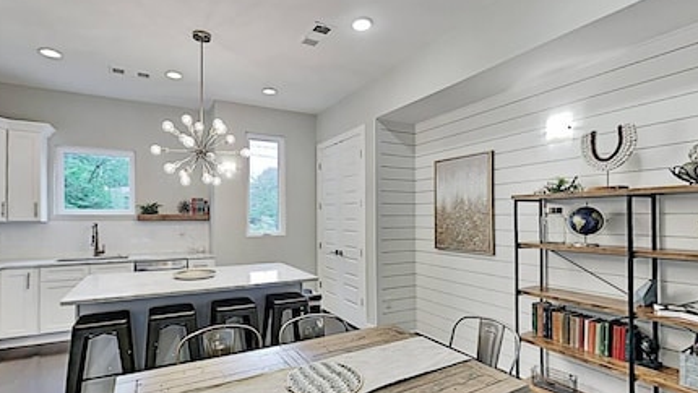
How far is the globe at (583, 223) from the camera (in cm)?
277.0
